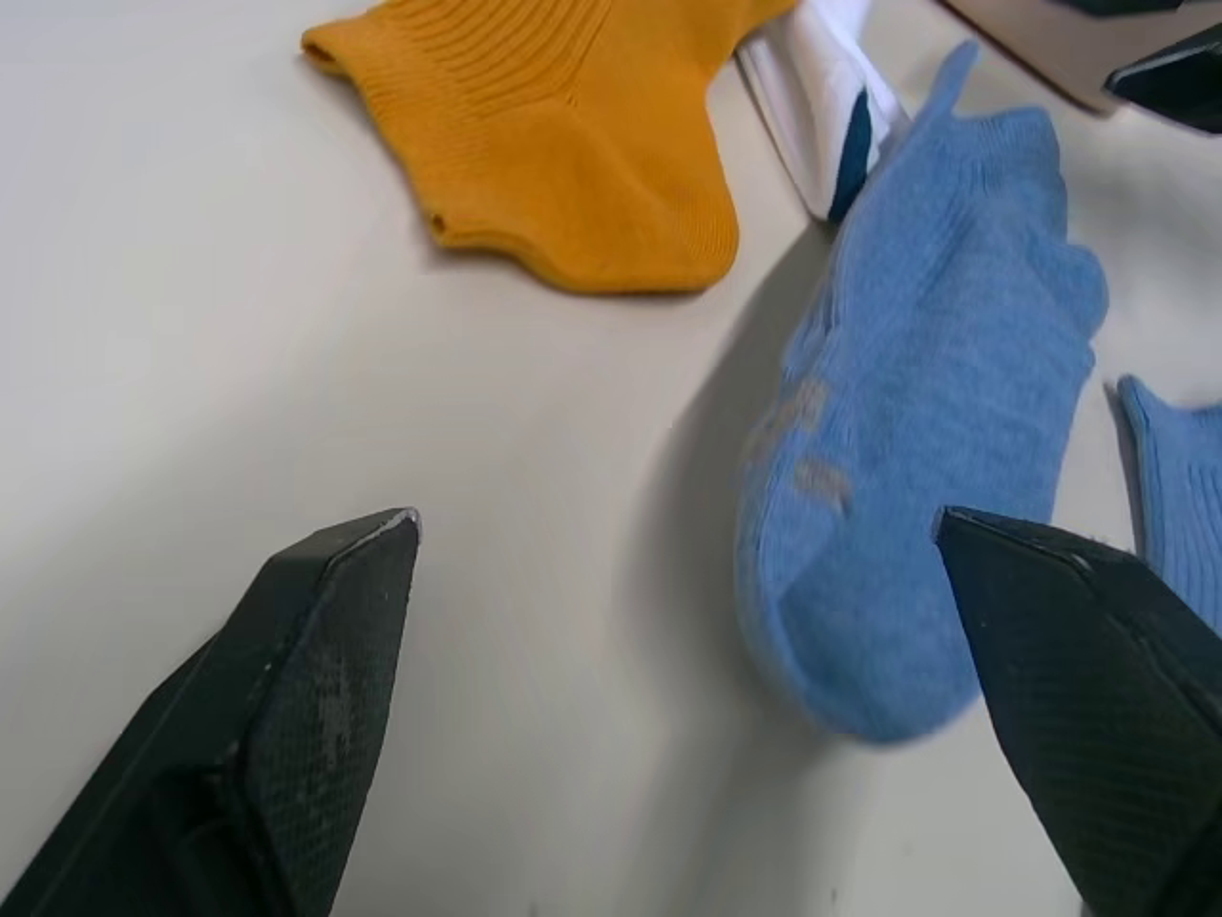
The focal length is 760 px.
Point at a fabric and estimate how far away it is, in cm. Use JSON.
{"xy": [829, 109], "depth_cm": 20.2}
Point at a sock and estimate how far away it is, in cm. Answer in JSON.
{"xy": [940, 358], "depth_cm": 15.3}
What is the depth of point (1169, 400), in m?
0.240
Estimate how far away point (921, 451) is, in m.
0.140
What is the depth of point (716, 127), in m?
0.217
